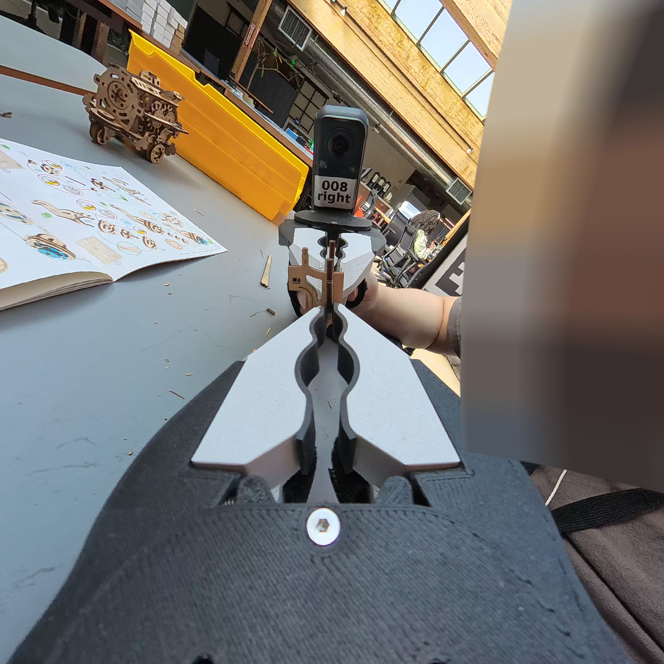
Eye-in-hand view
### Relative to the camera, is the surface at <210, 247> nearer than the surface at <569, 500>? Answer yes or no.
No

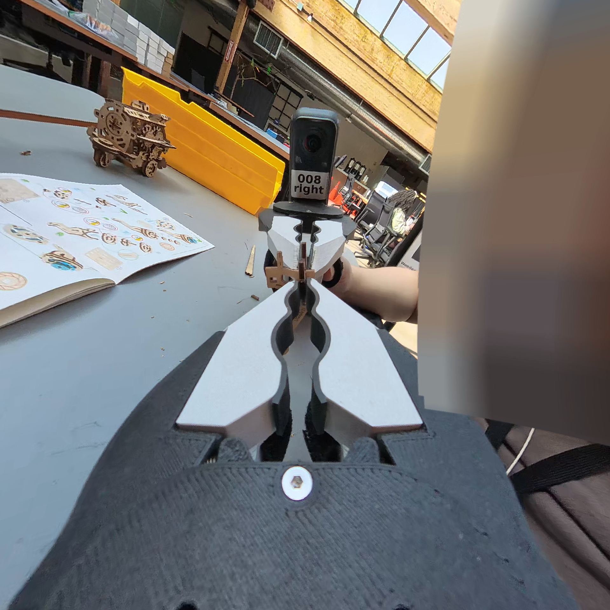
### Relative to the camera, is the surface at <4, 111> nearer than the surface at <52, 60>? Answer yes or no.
Yes

